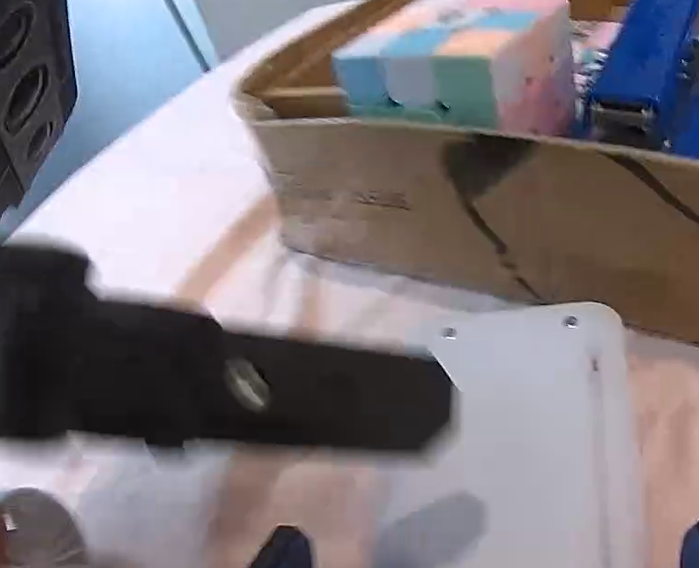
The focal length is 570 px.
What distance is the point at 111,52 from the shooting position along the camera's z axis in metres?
1.450

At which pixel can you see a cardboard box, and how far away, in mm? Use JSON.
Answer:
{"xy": [675, 254], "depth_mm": 137}

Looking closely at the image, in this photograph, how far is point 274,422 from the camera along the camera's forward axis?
9.3cm

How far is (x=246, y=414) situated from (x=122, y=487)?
157 millimetres

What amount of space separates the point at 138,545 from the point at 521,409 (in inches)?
5.82

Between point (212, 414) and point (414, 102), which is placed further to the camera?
point (414, 102)

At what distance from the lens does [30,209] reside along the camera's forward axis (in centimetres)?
157.8

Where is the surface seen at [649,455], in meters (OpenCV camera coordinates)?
(0.080, 0.046, 0.132)

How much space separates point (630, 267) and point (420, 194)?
0.243 ft

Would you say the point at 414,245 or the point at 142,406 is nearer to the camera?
the point at 142,406

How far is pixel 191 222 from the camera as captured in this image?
0.376 m

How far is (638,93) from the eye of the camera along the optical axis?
0.143m

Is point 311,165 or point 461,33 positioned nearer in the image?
point 461,33

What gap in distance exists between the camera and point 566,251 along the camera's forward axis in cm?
16.6

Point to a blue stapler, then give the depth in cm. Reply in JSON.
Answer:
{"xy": [659, 44], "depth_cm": 15.4}

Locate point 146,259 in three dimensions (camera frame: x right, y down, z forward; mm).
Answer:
(-139, -20, 369)

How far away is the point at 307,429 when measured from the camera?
3.77 inches

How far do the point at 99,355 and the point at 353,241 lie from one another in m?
0.166

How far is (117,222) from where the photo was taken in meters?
0.452

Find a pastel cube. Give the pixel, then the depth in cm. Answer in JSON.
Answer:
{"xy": [465, 61], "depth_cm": 15.1}
